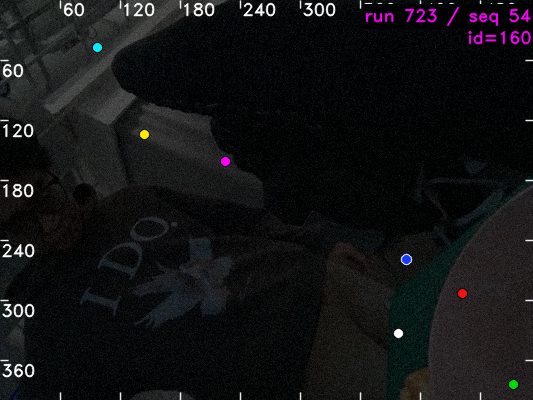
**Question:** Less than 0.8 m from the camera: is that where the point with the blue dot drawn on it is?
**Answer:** No.

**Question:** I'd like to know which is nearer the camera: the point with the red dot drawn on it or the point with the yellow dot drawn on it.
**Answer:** The point with the red dot drawn on it.

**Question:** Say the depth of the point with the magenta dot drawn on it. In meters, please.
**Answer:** 3.09 m.

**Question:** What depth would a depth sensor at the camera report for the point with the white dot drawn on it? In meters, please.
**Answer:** 0.46 m.

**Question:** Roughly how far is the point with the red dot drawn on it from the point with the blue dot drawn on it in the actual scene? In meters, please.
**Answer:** 1.86 m.

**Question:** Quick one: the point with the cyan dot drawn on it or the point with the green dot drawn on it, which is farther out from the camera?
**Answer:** The point with the cyan dot drawn on it.

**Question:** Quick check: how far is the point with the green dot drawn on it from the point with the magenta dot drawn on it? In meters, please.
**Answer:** 2.95 m.

